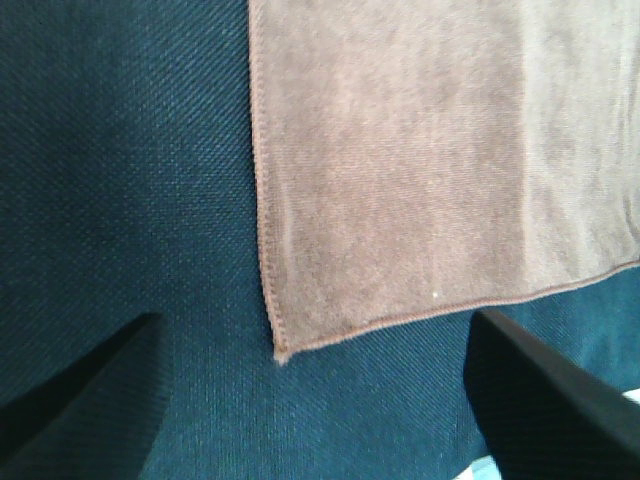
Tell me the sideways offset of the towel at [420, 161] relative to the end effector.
Close to 4.9 centimetres to the right.
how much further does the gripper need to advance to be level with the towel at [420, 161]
Roughly 11.9 centimetres.
